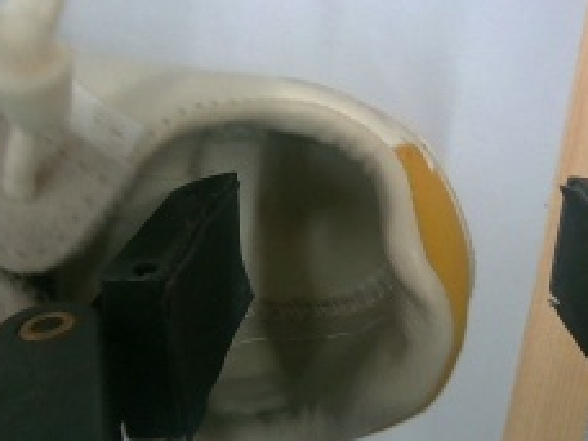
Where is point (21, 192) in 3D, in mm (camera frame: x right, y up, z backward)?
(-37, 4, -79)

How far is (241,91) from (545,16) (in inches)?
3.59

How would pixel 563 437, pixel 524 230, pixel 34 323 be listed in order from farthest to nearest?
1. pixel 563 437
2. pixel 524 230
3. pixel 34 323

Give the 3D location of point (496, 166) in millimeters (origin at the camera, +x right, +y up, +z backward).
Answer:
(53, 14, -142)

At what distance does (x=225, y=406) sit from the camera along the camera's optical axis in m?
0.11

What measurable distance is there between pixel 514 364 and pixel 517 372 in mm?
13

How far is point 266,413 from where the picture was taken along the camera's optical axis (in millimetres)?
109

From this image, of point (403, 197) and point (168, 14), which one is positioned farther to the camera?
point (168, 14)

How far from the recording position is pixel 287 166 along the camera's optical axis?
0.14 metres

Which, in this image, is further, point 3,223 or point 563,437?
point 563,437

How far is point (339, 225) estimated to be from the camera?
14.1 cm

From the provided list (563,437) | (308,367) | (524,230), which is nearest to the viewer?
(308,367)

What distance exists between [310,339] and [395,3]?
0.08 metres

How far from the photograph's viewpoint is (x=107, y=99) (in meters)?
0.09

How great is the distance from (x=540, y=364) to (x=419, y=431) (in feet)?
0.14

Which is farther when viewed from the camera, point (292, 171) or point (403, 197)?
point (292, 171)

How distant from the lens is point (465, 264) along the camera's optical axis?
0.276 feet

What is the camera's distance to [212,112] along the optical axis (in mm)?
85

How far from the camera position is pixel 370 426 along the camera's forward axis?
95mm

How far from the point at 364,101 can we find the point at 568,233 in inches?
2.44

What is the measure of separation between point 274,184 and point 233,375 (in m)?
0.04

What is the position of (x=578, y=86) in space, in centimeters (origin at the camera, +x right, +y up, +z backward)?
(7.7, 3.6, -14.3)

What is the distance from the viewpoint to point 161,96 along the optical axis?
0.284 feet
